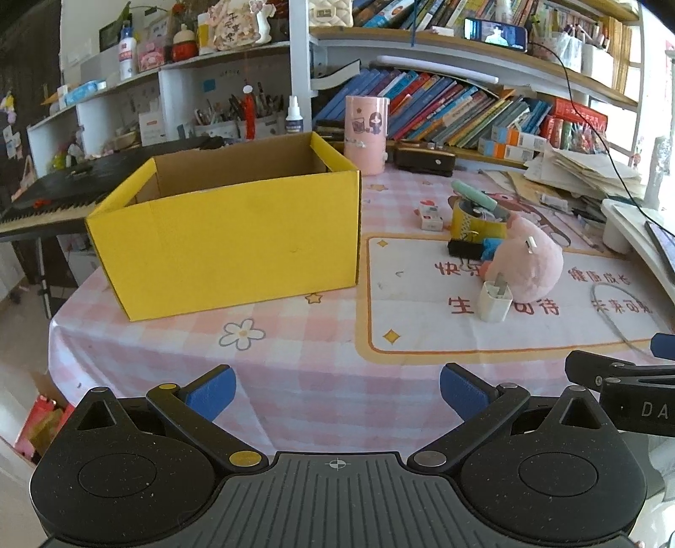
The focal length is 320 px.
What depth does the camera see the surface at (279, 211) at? 23.9 cm
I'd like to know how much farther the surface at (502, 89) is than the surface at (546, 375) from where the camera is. 40.4 cm
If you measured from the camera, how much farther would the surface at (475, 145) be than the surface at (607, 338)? 45.4 cm
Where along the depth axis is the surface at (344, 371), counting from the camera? 23.0 cm
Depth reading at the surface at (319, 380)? 23.3 cm
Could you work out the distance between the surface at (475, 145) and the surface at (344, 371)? 72.6 cm
